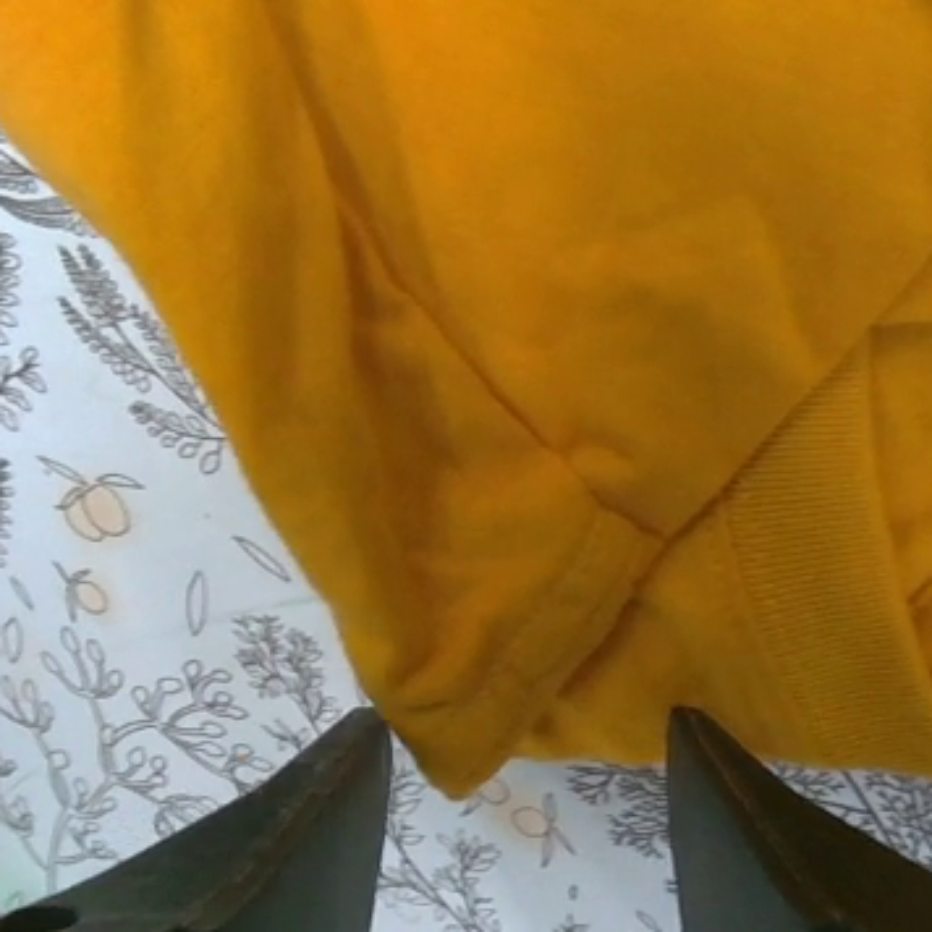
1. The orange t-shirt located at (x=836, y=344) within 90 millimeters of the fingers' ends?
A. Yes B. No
A
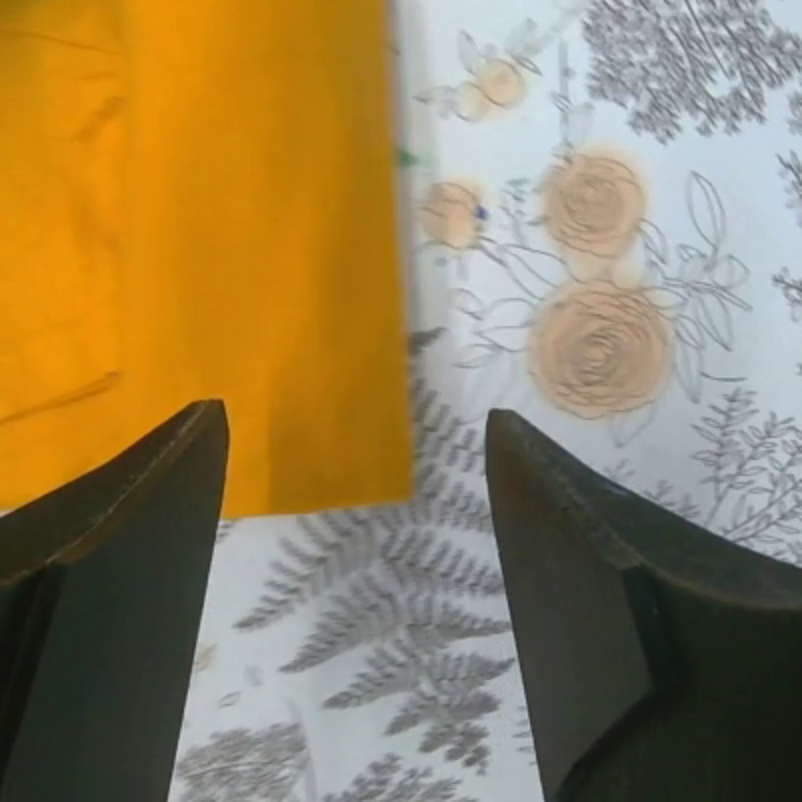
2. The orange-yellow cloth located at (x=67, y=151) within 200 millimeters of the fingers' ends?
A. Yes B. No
A
